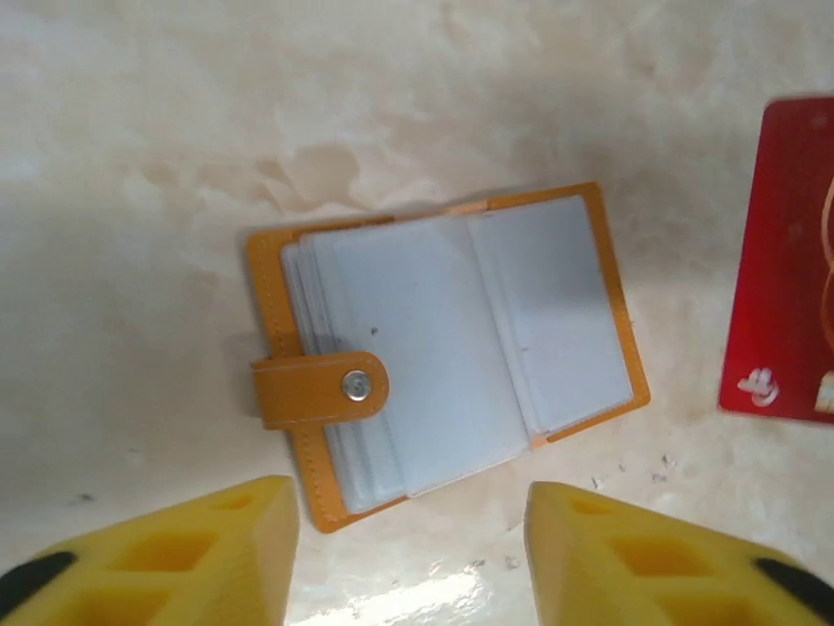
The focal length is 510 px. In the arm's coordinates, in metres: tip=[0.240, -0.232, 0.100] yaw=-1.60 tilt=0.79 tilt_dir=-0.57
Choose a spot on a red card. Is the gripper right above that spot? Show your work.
Red card: pixel (779, 346)
Where the gripper would land: (291, 467)
Gap right in the picture ≈ 0.102 m
Gap up in the picture ≈ 0.034 m
Picture right, in the arm's axes = (cos(yaw), sin(yaw)) = (cos(-1.60), sin(-1.60)) = (-0.029, -1.000)
Picture up, in the arm's axes = (-sin(yaw), cos(yaw)) = (1.000, -0.029)
Move = gap right × picture right + gap up × picture up = 0.102 × (-0.029, -1.000) + 0.034 × (1.000, -0.029) = (0.031, -0.103) m
New position = tip + move = (0.240, -0.232) + (0.031, -0.103) = (0.271, -0.335) m
Length of the move = √(0.031² + (-0.103)²) = 0.108 m
Lined up (within 0.02 m)? 0.108 ≥ 0.02, so no
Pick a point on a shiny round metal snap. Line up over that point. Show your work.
Shiny round metal snap: pixel (357, 381)
Where the gripper would land: (291, 467)
Gap right in the picture ≈ 0.014 m
Gap up in the picture ≈ 0.026 m
Picture right, in the arm's axes = (cos(yaw), sin(yaw)) = (cos(-1.60), sin(-1.60)) = (-0.029, -1.000)
Picture up, in the arm's axes = (-sin(yaw), cos(yaw)) = (1.000, -0.029)
Move = gap right × picture right + gap up × picture up = 0.014 × (-0.029, -1.000) + 0.026 × (1.000, -0.029) = (0.026, -0.015) m
New position = tip + move = (0.240, -0.232) + (0.026, -0.015) = (0.266, -0.247) m
Length of the move = √(0.026² + (-0.015)²) = 0.030 m
Lined up before the move (within 0.02 m)? 0.030 ≥ 0.02, so no
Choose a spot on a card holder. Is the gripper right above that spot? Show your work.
Card holder: pixel (488, 309)
Where the gripper would land: (291, 467)
Gap right in the picture ≈ 0.073 m
Gap up in the picture ≈ 0.058 m
Picture right, in the arm's axes = (cos(yaw), sin(yaw)) = (cos(-1.60), sin(-1.60)) = (-0.029, -1.000)
Picture up, in the arm's axes = (-sin(yaw), cos(yaw)) = (1.000, -0.029)
Move = gap right × picture right + gap up × picture up = 0.073 × (-0.029, -1.000) + 0.058 × (1.000, -0.029) = (0.056, -0.075) m
New position = tip + move = (0.240, -0.232) + (0.056, -0.075) = (0.296, -0.307) m
Length of the move = √(0.056² + (-0.075)²) = 0.094 m
Lined up (within 0.02 m)? 0.094 ≥ 0.02, so no
